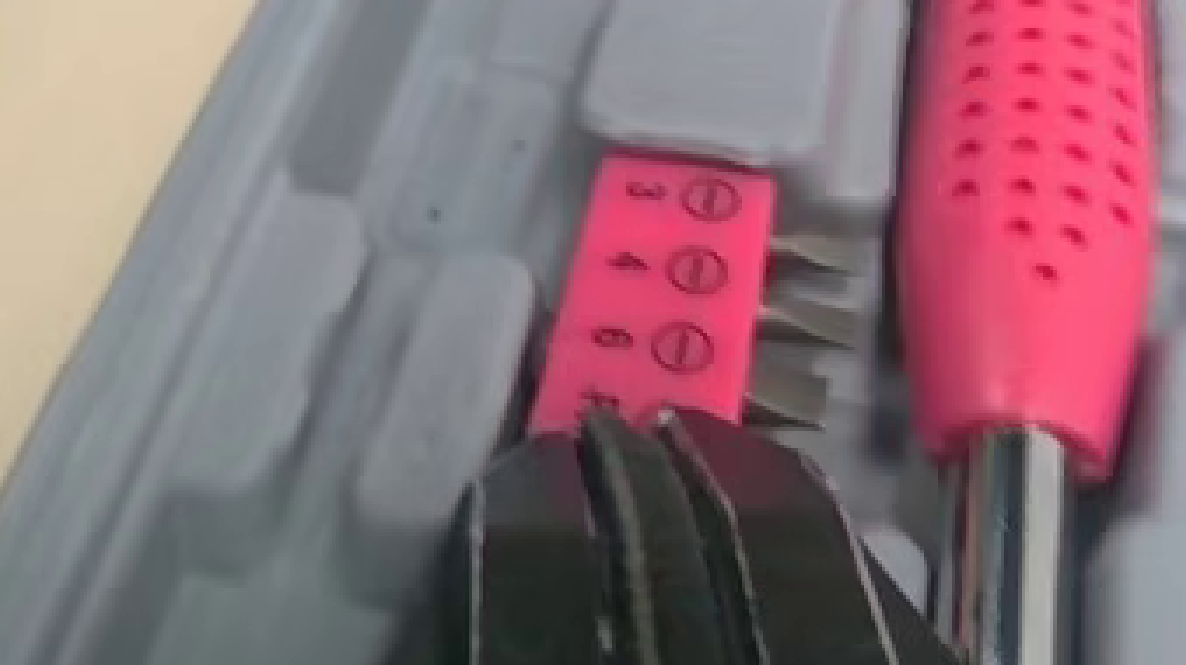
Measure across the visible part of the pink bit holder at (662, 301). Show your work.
True size ≈ 1.7 cm
Edges: (564, 286), (758, 317)
Apparent size = √((758 − 564)² + (317 − 286)²) = 196 px
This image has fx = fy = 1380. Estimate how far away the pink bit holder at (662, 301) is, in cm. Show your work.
Depth = focal length × true size ÷ apparent size = 1380 × 1.7 ÷ 196 = 12.0 cm
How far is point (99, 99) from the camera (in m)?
0.161
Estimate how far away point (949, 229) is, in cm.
12.0
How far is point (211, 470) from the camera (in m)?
0.111
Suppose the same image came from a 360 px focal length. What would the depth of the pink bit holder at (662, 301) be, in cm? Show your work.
Depth = focal length × true size ÷ apparent size = 360 × 1.7 ÷ 196 = 3.1 cm
